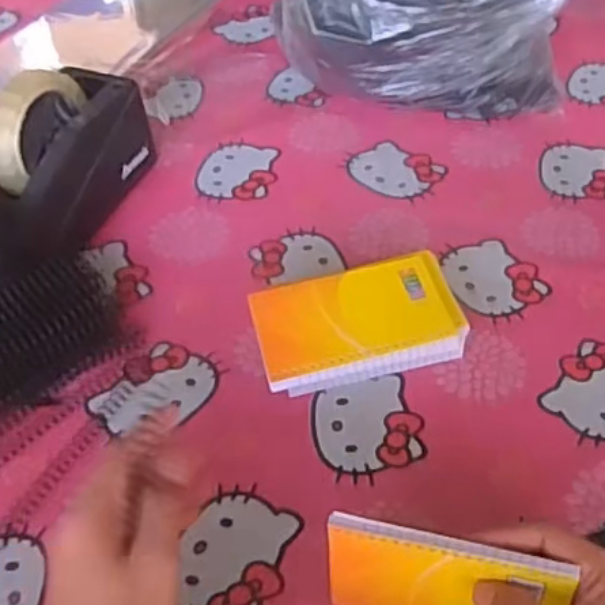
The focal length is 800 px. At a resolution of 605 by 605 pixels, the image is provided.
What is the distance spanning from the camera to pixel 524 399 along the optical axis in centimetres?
56.4

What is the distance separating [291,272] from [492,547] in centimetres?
31.4

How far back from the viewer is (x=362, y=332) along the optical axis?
55.6cm

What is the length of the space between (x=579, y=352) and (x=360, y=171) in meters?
0.275

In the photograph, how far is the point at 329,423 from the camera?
568mm

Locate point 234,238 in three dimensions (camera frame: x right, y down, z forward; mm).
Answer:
(-57, -56, 700)

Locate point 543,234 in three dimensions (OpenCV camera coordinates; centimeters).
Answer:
(20.7, -5.9, 67.0)

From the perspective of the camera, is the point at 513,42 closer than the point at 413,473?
No

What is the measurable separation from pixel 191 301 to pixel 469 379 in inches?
9.03

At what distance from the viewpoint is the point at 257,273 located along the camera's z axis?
67.0 centimetres

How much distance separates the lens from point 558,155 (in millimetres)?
741

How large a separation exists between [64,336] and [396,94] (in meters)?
0.375

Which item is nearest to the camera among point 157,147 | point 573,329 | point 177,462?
point 177,462

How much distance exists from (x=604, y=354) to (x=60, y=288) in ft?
1.351

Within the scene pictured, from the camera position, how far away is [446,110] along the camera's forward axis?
79.3 centimetres

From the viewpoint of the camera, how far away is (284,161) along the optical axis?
30.24 inches

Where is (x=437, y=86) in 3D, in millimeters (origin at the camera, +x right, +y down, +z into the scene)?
(131, -211, 760)

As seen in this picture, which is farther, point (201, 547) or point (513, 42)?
point (513, 42)

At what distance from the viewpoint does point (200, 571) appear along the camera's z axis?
19.94 inches

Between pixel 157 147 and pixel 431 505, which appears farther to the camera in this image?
pixel 157 147

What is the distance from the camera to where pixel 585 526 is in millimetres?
501

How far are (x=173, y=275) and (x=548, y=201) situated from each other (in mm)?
333

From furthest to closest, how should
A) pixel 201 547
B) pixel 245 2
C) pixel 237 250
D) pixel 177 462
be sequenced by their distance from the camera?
1. pixel 245 2
2. pixel 237 250
3. pixel 201 547
4. pixel 177 462
